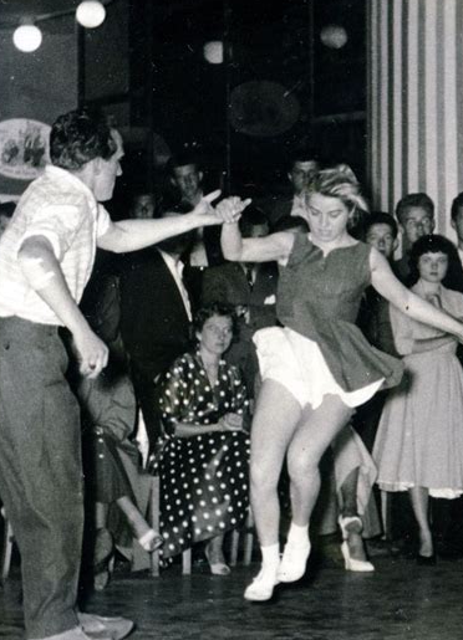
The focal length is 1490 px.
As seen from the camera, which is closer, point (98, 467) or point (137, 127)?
point (98, 467)

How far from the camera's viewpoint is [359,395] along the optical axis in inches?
218

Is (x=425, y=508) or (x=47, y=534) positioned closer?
(x=47, y=534)

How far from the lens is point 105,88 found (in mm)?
14338

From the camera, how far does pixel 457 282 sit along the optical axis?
24.5 ft

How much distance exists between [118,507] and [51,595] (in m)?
2.02

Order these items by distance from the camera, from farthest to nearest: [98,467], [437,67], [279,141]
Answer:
[279,141]
[437,67]
[98,467]

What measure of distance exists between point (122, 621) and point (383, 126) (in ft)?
14.4

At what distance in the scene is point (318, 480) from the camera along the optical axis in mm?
5526

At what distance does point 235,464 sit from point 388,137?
267 centimetres

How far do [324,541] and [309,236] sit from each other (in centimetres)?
214

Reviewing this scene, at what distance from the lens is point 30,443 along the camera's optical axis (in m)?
4.64

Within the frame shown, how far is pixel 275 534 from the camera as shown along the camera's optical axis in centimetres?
549

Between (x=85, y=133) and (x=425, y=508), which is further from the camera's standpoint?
(x=425, y=508)

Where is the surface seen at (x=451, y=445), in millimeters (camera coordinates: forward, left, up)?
(7200, -1062, -608)

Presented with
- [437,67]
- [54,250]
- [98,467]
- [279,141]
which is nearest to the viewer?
[54,250]

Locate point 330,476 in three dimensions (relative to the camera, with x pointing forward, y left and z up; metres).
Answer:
(7.25, -0.48, -0.76)

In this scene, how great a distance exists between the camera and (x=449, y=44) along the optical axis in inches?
330

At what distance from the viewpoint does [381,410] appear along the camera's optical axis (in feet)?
24.9

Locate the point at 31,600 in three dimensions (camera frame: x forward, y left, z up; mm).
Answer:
(4738, 637, -896)

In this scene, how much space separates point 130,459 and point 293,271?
5.22 feet

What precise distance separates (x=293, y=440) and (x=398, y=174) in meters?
3.48

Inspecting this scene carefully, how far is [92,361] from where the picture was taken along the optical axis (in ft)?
14.2
